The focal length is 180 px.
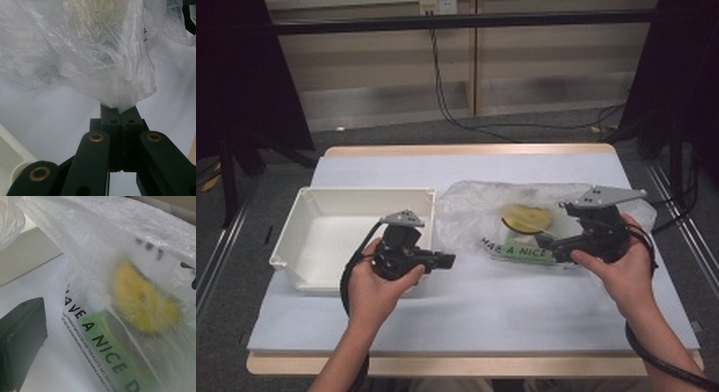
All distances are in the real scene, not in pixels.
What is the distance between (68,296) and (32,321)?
0.564 ft

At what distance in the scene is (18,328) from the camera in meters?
0.07

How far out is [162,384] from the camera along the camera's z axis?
0.604 feet

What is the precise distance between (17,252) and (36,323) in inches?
8.86

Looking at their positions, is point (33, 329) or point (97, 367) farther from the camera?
point (97, 367)

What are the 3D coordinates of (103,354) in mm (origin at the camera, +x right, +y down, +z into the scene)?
(6, 68, 199)

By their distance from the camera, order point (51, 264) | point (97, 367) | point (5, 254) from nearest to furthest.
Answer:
point (97, 367), point (5, 254), point (51, 264)

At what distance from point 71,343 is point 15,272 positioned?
15.3 cm

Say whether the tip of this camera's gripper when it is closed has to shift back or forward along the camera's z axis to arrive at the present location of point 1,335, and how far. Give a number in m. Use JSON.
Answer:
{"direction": "back", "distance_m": 0.050}

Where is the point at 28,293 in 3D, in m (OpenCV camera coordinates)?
(-0.108, -0.001, 0.283)

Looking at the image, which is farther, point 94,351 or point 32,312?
point 94,351

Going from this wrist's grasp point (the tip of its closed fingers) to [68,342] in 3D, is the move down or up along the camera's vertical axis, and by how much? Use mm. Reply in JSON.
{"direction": "down", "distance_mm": 56}

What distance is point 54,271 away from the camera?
31.2 cm

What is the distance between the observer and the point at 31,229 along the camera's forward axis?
0.871ft

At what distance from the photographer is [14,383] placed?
6.6 cm

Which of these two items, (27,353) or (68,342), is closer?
(27,353)

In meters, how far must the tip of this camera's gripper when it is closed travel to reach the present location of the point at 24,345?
0.06

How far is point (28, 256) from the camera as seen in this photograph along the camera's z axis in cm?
29.1

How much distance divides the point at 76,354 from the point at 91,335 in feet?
0.10

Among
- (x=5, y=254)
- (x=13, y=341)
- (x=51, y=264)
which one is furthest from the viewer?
(x=51, y=264)

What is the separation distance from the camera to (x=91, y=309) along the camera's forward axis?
0.768 feet

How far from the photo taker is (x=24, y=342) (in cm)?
7.2

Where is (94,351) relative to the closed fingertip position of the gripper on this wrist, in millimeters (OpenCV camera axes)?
(-18, 60, 94)

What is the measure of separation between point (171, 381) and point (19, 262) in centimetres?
26.9

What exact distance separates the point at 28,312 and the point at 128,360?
146mm

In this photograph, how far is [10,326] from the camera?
0.220 ft

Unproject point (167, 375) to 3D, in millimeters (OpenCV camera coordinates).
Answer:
(75, 89, 189)
